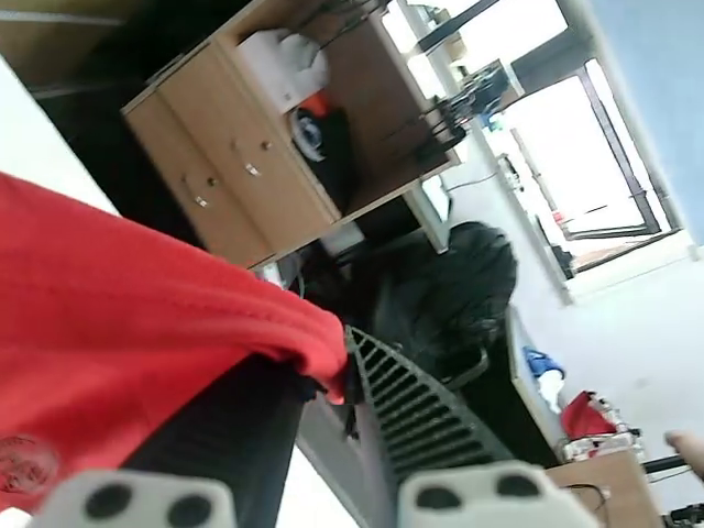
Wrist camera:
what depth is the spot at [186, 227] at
Roughly 1.37 m from the viewpoint.

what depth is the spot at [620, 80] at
Roughly 1.94 m from the viewpoint.

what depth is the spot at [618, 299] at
Roughly 2.30 m from the viewpoint.

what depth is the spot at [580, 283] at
Roughly 2.33 m from the viewpoint.

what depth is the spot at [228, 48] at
Roughly 1.14 m from the viewpoint.

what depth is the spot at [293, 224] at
Roughly 1.27 m from the viewpoint.

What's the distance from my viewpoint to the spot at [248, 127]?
Somewhere near 1.20 m.

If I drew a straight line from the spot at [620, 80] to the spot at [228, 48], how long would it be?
My estimate is 1.56 m.

